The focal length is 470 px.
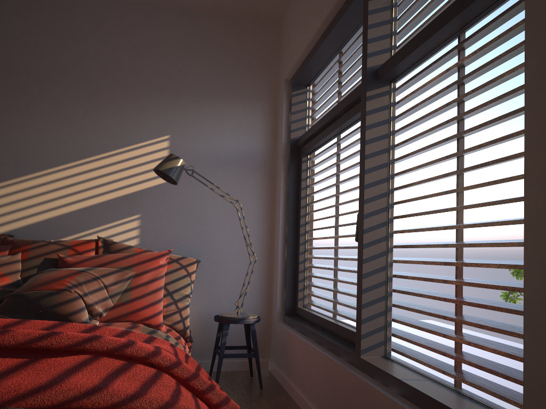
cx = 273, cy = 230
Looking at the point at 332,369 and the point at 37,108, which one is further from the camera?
the point at 37,108

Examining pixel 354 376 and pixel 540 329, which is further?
pixel 354 376

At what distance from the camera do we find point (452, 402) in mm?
1551

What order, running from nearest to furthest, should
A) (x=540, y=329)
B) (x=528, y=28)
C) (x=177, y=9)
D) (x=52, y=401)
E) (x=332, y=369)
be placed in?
1. (x=540, y=329)
2. (x=528, y=28)
3. (x=52, y=401)
4. (x=332, y=369)
5. (x=177, y=9)

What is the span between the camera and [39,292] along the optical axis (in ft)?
8.40

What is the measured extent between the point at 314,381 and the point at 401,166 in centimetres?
132

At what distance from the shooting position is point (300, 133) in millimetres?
3736

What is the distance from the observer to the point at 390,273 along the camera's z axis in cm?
221

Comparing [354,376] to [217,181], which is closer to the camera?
[354,376]

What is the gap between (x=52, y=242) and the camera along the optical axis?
3300mm

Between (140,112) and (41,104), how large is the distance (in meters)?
0.72

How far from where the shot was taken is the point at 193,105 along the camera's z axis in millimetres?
3814

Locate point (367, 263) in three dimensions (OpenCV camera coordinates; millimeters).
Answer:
(448, 158, 2233)

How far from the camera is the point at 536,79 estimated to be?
3.71 feet

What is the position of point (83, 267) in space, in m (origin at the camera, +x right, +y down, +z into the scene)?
(-1.22, 0.24, 3.05)

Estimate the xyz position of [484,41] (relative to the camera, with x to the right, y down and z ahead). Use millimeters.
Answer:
(719, -643, 1602)

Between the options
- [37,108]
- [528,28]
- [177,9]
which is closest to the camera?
[528,28]

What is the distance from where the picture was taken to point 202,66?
3.84 metres

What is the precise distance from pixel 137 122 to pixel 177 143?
35cm

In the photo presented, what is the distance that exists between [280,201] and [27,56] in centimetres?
221

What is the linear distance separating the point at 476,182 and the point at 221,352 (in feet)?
7.14

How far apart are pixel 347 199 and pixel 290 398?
1360 millimetres

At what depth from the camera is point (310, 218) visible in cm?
353
